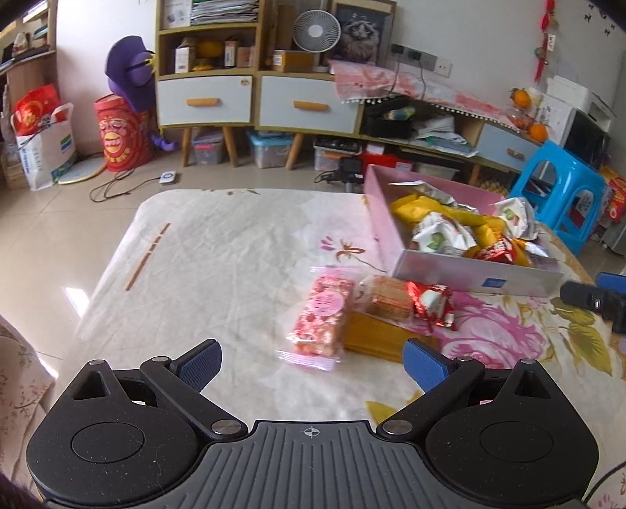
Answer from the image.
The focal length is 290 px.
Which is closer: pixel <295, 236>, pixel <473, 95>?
Pixel <295, 236>
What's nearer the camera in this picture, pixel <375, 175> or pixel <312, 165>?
Pixel <375, 175>
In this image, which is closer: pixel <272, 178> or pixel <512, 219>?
Pixel <512, 219>
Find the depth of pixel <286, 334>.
Roughly 23.9 centimeters
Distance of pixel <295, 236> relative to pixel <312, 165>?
Roughly 96.4 centimeters
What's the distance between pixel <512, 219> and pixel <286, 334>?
Roughly 34.3 centimeters
